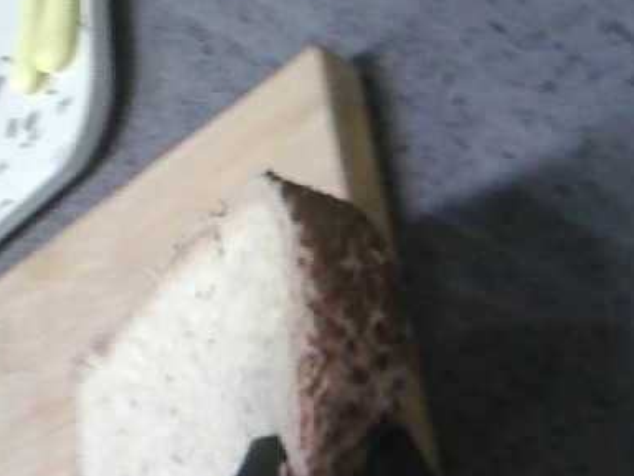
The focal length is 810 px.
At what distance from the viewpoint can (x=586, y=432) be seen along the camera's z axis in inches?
6.15

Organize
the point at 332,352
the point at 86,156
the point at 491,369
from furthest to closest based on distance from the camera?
the point at 86,156 > the point at 491,369 > the point at 332,352

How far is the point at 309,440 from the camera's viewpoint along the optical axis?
0.100 meters

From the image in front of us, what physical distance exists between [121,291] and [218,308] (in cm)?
11.0

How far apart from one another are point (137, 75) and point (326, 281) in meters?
0.234

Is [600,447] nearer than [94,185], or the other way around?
[600,447]

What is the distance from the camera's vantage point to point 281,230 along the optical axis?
0.391 ft

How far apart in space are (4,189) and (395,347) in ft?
0.995

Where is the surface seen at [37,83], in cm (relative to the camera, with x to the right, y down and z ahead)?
(-12.7, -7.0, 37.4)

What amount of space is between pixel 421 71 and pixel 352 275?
114mm

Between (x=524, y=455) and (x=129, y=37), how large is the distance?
243mm

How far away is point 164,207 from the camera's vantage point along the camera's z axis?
9.93 inches

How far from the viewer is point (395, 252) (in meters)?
0.203

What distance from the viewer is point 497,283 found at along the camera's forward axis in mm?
180

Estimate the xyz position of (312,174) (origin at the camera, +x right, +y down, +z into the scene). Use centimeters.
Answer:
(-0.1, -1.6, 20.9)

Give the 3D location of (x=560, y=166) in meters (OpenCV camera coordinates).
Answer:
(0.053, -0.016, 0.178)

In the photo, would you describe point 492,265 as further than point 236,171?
No

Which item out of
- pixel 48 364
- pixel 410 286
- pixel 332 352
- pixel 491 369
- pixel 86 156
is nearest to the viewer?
pixel 332 352

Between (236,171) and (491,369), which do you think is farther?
(236,171)

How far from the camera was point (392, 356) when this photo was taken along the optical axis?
11.3cm

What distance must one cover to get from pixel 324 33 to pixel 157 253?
83 millimetres

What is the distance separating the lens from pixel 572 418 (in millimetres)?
159

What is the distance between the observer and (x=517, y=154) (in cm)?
18.7
